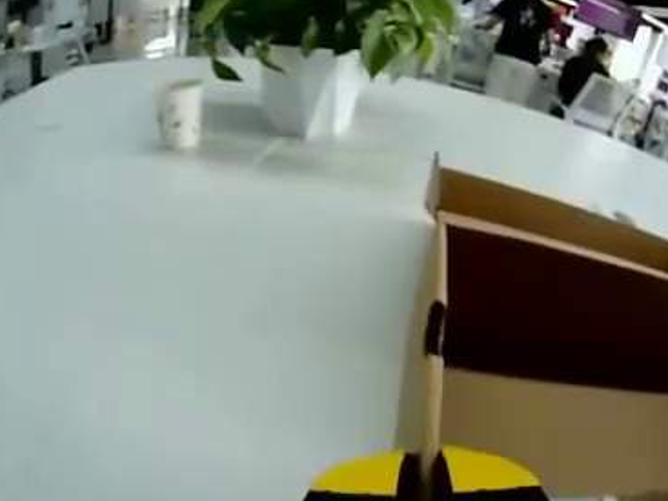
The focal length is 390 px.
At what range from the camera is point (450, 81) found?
278.1cm

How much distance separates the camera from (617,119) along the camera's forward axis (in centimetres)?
208.5

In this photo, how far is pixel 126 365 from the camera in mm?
218

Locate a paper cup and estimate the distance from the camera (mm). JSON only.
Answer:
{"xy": [181, 113], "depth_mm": 443}

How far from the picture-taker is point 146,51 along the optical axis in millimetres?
3826

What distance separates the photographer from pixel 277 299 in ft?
0.90

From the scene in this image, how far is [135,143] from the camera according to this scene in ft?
1.65

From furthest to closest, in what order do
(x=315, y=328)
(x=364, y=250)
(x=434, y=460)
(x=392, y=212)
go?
(x=392, y=212)
(x=364, y=250)
(x=315, y=328)
(x=434, y=460)

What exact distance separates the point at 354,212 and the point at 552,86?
2810mm

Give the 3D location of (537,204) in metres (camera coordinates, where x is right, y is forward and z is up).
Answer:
(0.187, 0.321, 0.046)

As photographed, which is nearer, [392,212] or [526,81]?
[392,212]

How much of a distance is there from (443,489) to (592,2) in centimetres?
353.9

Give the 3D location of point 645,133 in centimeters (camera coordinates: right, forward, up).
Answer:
(270.7, 251.4, 115.3)

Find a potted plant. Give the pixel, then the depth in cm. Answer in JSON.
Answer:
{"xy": [313, 10], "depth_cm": 38.1}

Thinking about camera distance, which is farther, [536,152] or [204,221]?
[536,152]

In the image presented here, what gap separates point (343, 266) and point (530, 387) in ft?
0.55

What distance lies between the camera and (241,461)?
176 mm

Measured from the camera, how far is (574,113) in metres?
2.11

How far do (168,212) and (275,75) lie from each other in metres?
0.23
